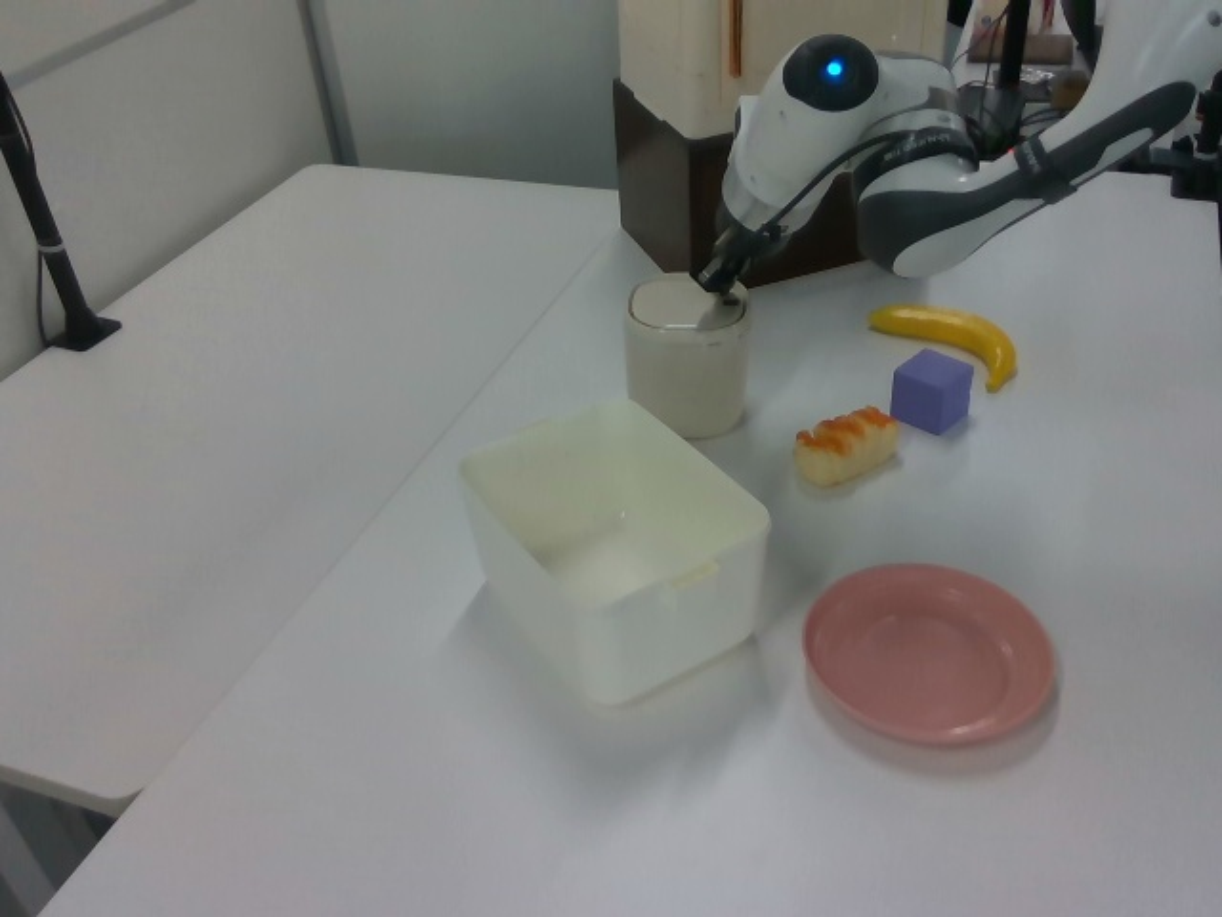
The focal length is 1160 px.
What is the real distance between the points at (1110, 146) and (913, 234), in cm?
15.1
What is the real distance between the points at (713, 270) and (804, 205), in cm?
14.4
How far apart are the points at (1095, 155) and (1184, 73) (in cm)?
7.8
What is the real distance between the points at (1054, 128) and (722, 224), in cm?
31.5
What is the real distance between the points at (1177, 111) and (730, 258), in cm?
40.1
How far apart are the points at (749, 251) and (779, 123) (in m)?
0.186
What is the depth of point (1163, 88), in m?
0.823
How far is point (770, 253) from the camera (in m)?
1.087
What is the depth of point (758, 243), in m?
1.066
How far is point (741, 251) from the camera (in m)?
1.086
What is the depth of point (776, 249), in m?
1.083
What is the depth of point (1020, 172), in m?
0.873
